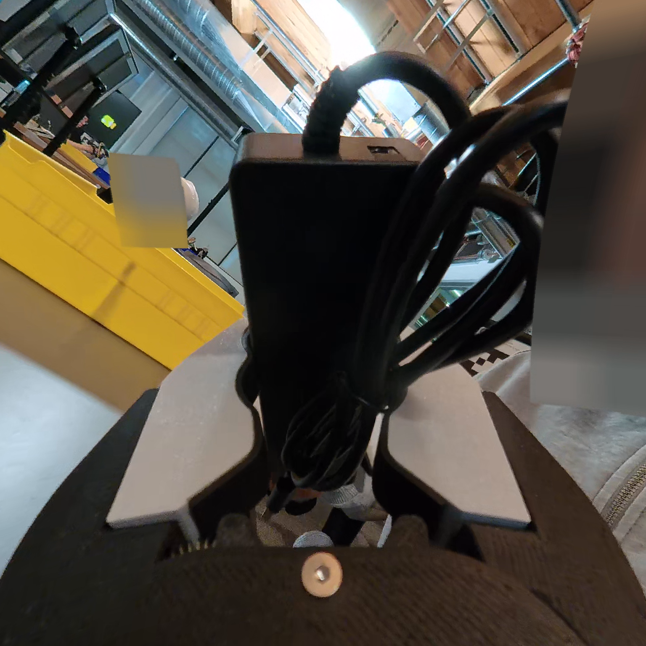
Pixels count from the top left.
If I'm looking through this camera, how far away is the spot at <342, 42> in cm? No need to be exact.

around 256 centimetres

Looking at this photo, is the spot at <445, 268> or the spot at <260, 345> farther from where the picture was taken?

the spot at <260, 345>

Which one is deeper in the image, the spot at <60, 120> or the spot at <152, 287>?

the spot at <60, 120>

